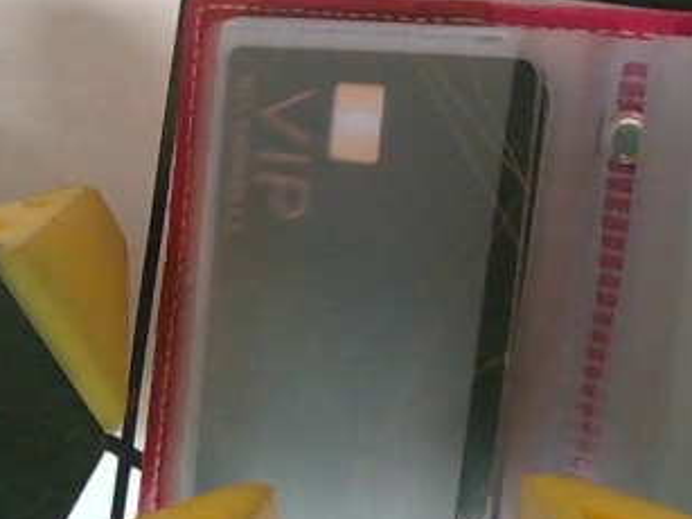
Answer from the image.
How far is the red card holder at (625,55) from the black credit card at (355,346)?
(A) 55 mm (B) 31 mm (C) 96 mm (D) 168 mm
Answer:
(A)
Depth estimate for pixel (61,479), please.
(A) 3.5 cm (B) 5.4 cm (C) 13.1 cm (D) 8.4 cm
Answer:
(C)
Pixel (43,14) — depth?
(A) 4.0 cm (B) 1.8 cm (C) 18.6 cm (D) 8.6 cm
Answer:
(C)
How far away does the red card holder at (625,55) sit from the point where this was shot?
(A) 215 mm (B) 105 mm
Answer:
(B)
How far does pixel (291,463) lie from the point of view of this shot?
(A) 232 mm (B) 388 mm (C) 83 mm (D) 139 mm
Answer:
(D)
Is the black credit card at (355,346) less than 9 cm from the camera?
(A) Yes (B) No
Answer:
(B)
